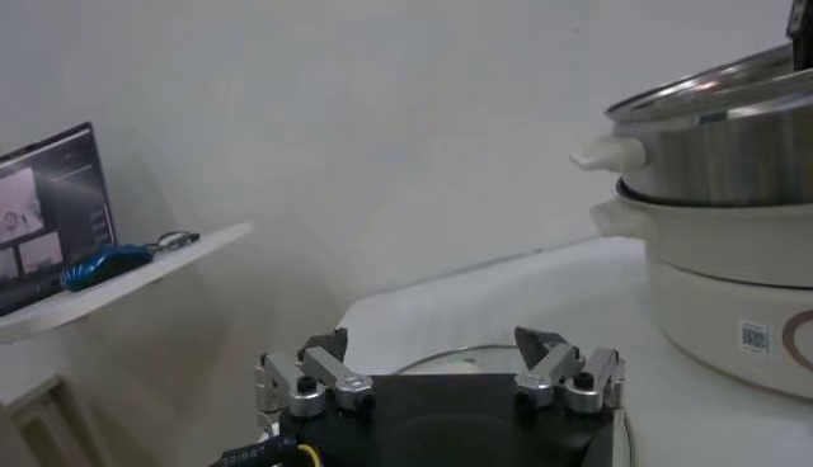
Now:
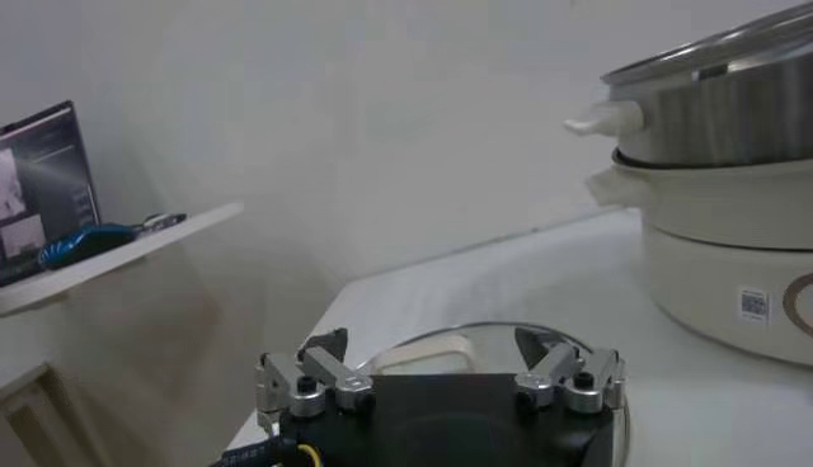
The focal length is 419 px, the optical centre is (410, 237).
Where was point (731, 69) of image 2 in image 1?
[730, 116]
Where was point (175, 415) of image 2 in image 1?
[184, 429]
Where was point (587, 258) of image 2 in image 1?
[592, 280]
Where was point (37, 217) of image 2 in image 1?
[54, 234]
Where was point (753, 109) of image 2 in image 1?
[751, 155]
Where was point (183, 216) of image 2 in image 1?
[197, 236]
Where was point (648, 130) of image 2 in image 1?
[650, 167]
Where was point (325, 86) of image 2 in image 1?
[336, 109]
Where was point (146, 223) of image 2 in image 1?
[161, 243]
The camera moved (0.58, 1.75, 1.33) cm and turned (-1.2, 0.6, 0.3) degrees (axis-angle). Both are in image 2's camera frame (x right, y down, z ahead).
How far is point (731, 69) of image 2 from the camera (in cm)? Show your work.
Match in image 1: (730, 116)
Lens distortion: small
With the camera's turn undone = (730, 116) rotated by (1.2, -0.6, -0.3) degrees = (724, 106)
Shift in y = 106 − 69 = 37 px
Pixels from centre = 106 − 237 = -131 px
Depth = (focal length × move down − pixels from centre × move ahead) ÷ shift = (419 × 1.75 − (-131) × 1.33) ÷ 37 = (733.25 − (-174.23)) ÷ 37 = 907.48 ÷ 37 = 24.5 cm
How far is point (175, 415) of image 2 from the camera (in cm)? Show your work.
Match in image 1: (184, 429)
Lens distortion: small
With the camera's turn undone = (184, 429) rotated by (1.2, -0.6, -0.3) degrees = (181, 421)
Shift in x = 181 − 175 = 6 px, too small to triangulate
Depth by eye ≈ 97.7 cm
